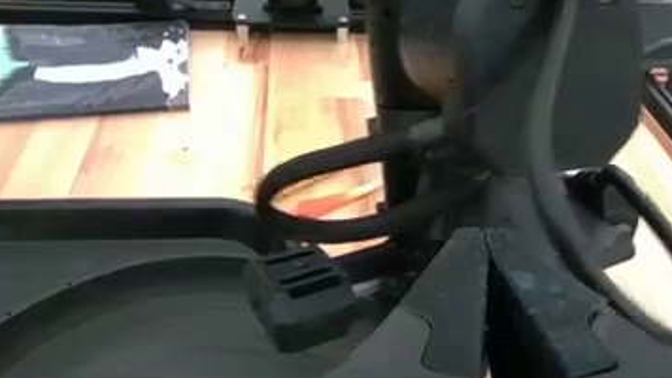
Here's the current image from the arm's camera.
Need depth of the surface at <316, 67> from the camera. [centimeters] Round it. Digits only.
63
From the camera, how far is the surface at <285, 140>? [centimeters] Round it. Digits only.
54
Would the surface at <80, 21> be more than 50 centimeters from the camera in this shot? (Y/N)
Y
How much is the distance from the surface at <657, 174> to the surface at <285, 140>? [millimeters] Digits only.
333
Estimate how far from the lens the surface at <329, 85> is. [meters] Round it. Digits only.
0.61
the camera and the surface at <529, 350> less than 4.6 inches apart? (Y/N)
Y
